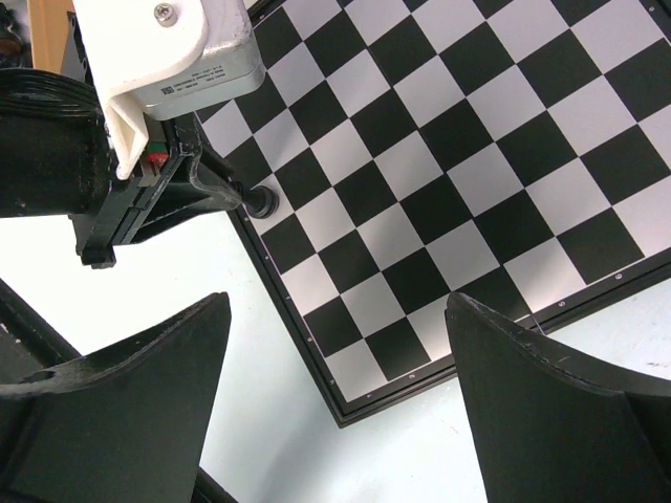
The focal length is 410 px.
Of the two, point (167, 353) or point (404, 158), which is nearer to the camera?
point (167, 353)

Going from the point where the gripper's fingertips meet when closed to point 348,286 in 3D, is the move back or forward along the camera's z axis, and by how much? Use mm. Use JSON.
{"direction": "forward", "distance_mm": 147}

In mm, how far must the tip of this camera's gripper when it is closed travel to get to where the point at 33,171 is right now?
123

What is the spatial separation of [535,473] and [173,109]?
0.143 metres

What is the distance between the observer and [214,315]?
5.13 inches

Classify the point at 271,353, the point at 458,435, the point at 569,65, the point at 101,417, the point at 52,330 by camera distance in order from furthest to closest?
the point at 52,330 → the point at 271,353 → the point at 458,435 → the point at 569,65 → the point at 101,417

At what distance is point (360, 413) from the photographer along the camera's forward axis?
0.295 m

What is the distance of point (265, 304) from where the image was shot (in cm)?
34.2

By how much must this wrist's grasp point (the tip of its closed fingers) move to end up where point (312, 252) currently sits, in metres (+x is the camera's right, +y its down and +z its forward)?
(-0.019, -0.018, 0.156)

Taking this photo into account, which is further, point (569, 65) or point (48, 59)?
point (48, 59)

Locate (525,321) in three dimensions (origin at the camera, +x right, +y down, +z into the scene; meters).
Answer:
(0.118, 0.043, 0.259)

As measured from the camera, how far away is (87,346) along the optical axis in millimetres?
412

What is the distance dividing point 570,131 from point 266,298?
24.9 centimetres

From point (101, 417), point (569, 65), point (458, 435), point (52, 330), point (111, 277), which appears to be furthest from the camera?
point (52, 330)

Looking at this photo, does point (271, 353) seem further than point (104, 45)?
Yes

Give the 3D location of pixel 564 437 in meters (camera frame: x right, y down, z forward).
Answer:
(0.040, 0.032, 0.071)

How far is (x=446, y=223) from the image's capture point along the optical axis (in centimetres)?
27.3

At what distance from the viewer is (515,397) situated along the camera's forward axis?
0.300 ft

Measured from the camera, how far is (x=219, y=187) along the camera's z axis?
0.234 m

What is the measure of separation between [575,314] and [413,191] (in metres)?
0.127

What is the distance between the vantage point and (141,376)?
83mm

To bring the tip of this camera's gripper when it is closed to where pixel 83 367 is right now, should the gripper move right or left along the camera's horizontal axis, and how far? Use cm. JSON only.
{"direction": "left", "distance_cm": 5.0}

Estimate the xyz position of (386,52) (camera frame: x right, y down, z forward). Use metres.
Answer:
(0.032, -0.140, 0.283)

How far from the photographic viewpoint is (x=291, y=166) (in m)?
0.309

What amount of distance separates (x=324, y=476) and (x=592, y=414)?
0.313m

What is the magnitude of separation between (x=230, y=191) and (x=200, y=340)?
15.2cm

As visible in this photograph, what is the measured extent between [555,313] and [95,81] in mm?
260
